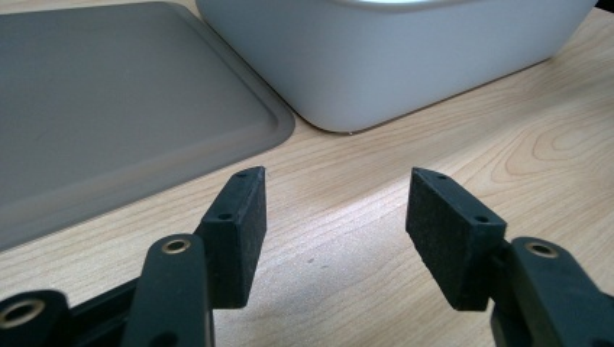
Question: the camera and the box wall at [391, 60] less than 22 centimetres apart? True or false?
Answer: true

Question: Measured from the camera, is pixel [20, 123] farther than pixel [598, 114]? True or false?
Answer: false

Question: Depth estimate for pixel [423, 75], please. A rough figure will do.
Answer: 19 centimetres or so.

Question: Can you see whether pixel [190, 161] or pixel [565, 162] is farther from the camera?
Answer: My answer is pixel [565, 162].

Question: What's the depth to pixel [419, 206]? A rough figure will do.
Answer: 9 centimetres.

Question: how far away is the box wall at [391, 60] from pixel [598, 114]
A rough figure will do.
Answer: It comes to 20 centimetres.

